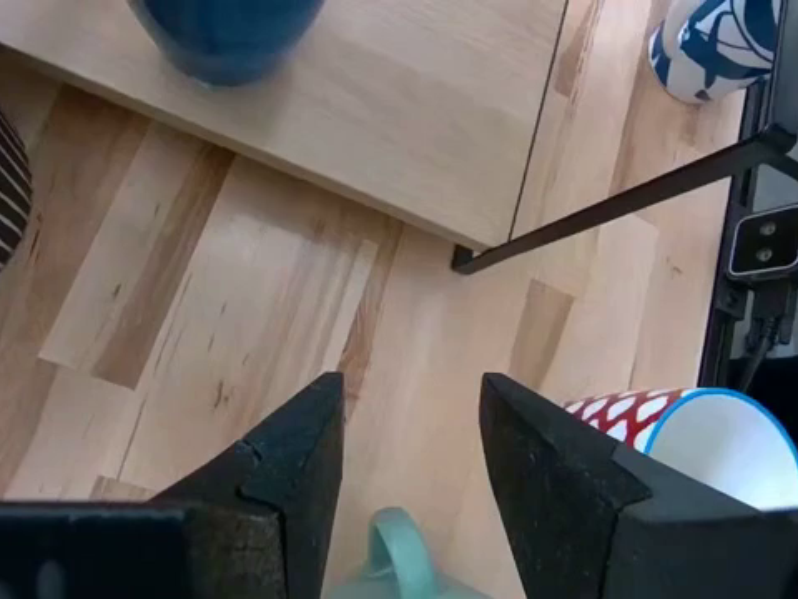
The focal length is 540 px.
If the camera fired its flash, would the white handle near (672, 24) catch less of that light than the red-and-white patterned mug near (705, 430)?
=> Yes
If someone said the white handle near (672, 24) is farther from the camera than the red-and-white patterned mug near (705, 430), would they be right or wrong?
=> Right
